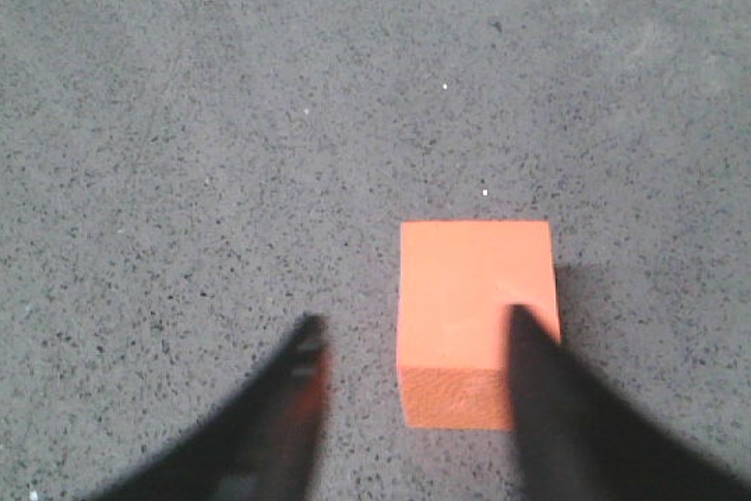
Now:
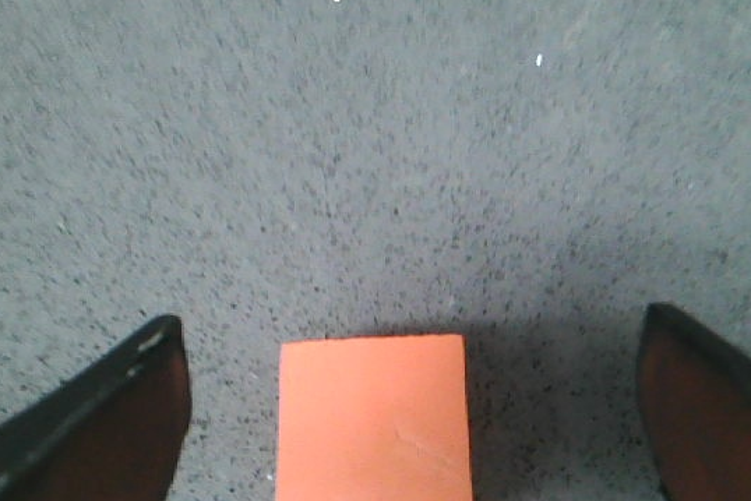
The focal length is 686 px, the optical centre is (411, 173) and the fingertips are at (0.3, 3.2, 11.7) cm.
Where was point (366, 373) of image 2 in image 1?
[470, 244]
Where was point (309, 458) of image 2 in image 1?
[425, 299]
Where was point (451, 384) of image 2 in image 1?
[540, 254]
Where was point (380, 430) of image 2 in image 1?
[482, 283]
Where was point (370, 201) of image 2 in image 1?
[461, 173]
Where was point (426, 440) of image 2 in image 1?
[520, 290]
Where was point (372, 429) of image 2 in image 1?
[475, 281]
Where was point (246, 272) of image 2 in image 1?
[356, 220]
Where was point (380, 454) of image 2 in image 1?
[482, 298]
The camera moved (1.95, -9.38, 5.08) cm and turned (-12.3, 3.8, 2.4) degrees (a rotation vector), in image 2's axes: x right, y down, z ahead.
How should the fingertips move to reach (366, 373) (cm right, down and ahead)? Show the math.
Same point in image 1: (470, 244)
Lens distortion: small
With the camera's turn undone = (470, 244) rotated by (12.3, -3.8, -2.4) degrees = (424, 95)
Parallax in y = 95 - 373 = -278 px
Pixels from centre = 95 - 173 = -78 px
Depth = (focal length · move down - pixels from centre · move ahead) / parallax = (686 · (-9.38) - (-78) · 5.08) / (-278) = (-6434.68 - (-396.24)) / (-278) = -6038.44 / (-278) = 21.7 cm
Right of the camera = (x - centre x) · depth / focal length = (366 - 411) · 21.7 / 686 = -1.4 cm
Down from the camera = (y - centre y) · depth / focal length = (373 - 173) · 21.7 / 686 = 6.3 cm
Offset = (right, down, depth) - fingertips = (-1.4, 6.3, 21.7) - (0.3, 3.2, 11.7) = (-1.7, 3.1, 10.0) cm
If I closed now, would that point be between the fingertips? no
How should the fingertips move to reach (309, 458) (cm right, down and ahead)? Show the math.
Same point in image 1: (425, 299)
Lens distortion: small
With the camera's turn undone = (425, 299) rotated by (12.3, -3.8, -2.4) degrees = (382, 151)
Parallax in y = 151 - 458 = -307 px
Pixels from centre = 151 - 173 = -22 px
Depth = (focal length · move down - pixels from centre · move ahead) / parallax = (686 · (-9.38) - (-22) · 5.08) / (-307) = (-6434.68 - (-111.76)) / (-307) = -6322.92 / (-307) = 20.6 cm
Right of the camera = (x - centre x) · depth / focal length = (309 - 411) · 20.6 / 686 = -3.1 cm
Down from the camera = (y - centre y) · depth / focal length = (458 - 173) · 20.6 / 686 = 8.6 cm
Offset = (right, down, depth) - fingertips = (-3.1, 8.6, 20.6) - (0.3, 3.2, 11.7) = (-3.4, 5.4, 8.9) cm
If I closed now, would that point be between the fingertips? no
